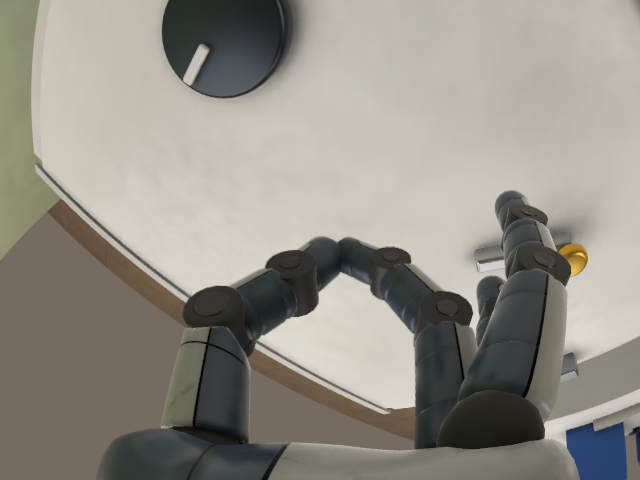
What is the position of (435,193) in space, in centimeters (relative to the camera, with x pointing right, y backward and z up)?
(7.8, -19.1, 3.1)

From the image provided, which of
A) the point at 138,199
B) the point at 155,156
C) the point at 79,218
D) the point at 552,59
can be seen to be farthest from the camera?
the point at 79,218

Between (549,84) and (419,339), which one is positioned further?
(549,84)

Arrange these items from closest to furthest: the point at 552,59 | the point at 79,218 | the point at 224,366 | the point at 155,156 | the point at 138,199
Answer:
the point at 224,366 → the point at 552,59 → the point at 155,156 → the point at 138,199 → the point at 79,218

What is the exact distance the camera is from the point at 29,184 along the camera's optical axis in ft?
3.603

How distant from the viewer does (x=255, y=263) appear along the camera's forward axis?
0.969 ft

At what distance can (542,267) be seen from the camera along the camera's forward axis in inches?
2.45

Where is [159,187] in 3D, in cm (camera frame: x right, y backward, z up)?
(-15.6, -26.0, 5.1)

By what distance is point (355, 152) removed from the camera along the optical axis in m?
0.188

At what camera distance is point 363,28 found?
0.437ft

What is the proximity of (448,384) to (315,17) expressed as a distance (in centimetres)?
17.8

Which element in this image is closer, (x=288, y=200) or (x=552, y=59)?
(x=552, y=59)

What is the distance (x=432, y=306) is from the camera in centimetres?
8.8

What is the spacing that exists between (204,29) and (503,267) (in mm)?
260

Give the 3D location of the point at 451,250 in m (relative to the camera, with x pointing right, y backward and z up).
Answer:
(0.103, -0.219, -0.008)

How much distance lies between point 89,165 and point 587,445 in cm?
119.6

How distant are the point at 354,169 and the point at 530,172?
4.72 inches

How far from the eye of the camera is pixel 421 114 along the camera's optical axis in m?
0.158

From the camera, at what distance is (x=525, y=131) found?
0.142m

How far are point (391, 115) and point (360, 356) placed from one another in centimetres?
31.0

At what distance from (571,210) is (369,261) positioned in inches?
6.72

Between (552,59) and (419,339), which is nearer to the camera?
(419,339)

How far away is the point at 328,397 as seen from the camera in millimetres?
3193
